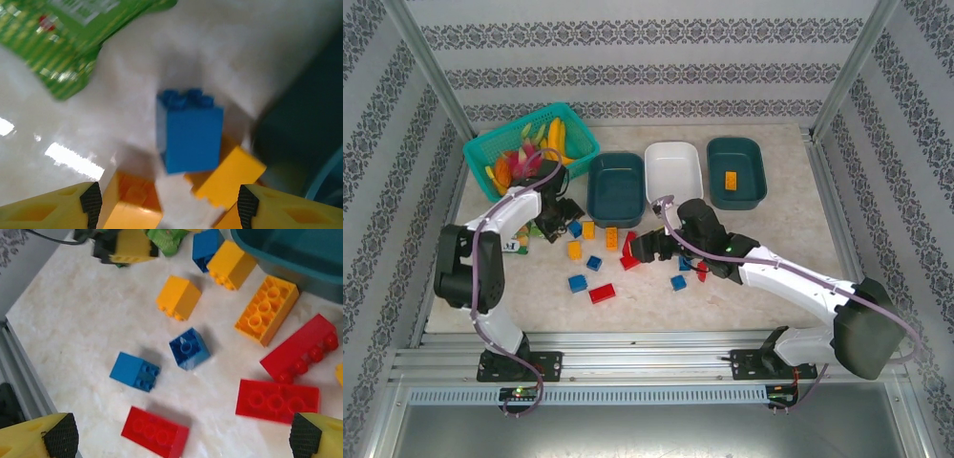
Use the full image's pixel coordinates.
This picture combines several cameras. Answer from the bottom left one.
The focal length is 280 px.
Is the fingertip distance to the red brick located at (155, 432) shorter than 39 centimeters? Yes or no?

yes

